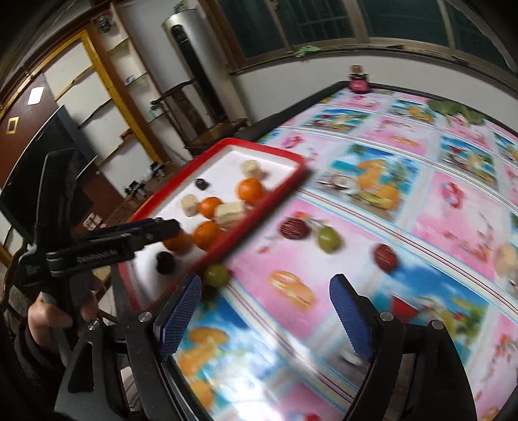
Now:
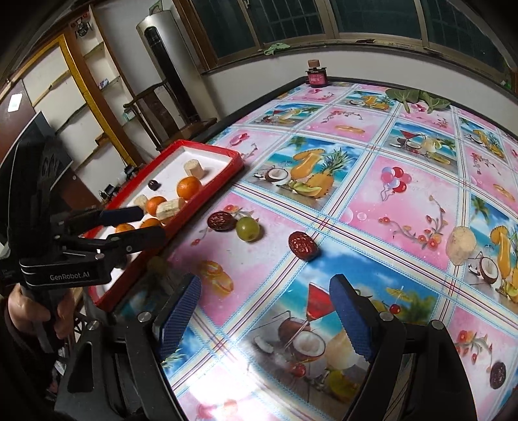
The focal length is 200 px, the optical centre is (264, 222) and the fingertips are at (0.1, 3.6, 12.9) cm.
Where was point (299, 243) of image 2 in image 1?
[381, 255]
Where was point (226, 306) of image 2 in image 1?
[307, 319]
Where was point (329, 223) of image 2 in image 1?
[402, 236]
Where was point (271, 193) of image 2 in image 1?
[342, 202]
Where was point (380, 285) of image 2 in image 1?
[447, 295]
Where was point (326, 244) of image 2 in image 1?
[403, 257]
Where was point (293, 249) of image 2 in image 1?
[375, 260]
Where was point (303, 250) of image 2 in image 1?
[385, 262]
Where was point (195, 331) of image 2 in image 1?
[271, 347]
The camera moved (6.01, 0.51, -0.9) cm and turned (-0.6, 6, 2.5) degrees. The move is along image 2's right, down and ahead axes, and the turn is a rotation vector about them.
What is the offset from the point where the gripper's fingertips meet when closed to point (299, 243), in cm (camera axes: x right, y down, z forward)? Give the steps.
Same point in image 1: (381, 255)
Lens distortion: too large to triangulate
Depth ≈ 16.9 cm
Right of the camera = (x − centre x) × depth / focal length = (299 − 264) × 16.9 / 200 = 3.0 cm
Down from the camera = (y − centre y) × depth / focal length = (243 − 222) × 16.9 / 200 = 1.8 cm
Offset = (right, down, depth) − fingertips = (3.0, 1.8, 16.9) − (0.1, 3.6, 12.9) = (2.9, -1.8, 4.0) cm
Would the fingertips close on that exact spot? no
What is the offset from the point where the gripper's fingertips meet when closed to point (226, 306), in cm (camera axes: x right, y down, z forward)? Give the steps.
Same point in image 1: (307, 319)
Lens distortion: too large to triangulate
Depth ≈ 16.8 cm
Right of the camera ≈ -3.5 cm
Down from the camera ≈ 7.6 cm
Offset = (right, down, depth) − fingertips = (-3.5, 7.6, 16.8) − (0.1, 3.6, 12.9) = (-3.6, 4.0, 3.9) cm
Would the fingertips close on that exact spot? no
